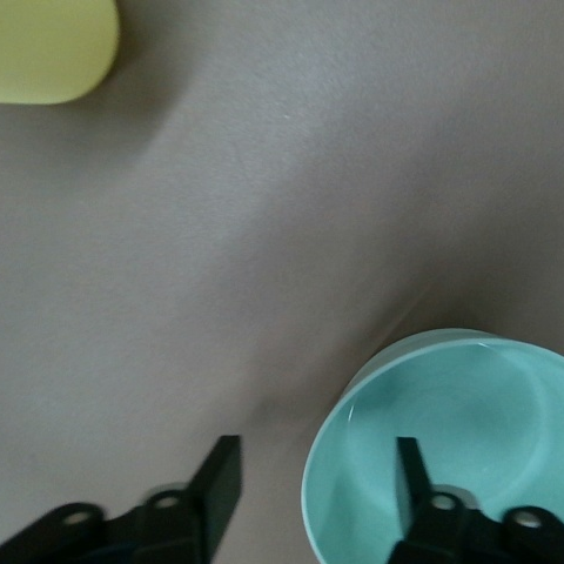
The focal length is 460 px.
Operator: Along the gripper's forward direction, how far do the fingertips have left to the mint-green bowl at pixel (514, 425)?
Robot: 37 millimetres
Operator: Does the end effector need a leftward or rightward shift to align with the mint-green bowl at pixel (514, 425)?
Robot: right
